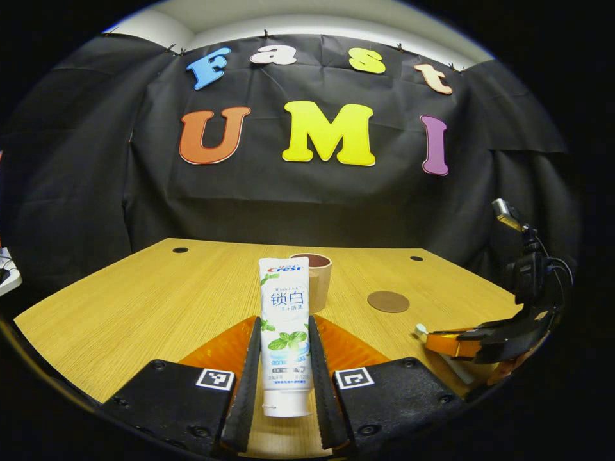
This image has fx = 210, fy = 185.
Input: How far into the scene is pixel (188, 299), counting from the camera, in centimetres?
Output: I'd say 29.7 cm.
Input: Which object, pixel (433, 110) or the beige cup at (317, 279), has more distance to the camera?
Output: That would be pixel (433, 110).
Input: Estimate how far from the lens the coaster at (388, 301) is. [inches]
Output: Looks like 14.2 in.
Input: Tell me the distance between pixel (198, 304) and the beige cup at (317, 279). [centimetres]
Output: The distance is about 20.7 cm.
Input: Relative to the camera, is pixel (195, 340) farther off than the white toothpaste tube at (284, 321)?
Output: Yes
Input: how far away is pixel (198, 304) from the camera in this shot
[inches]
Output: Maybe 11.5 in.
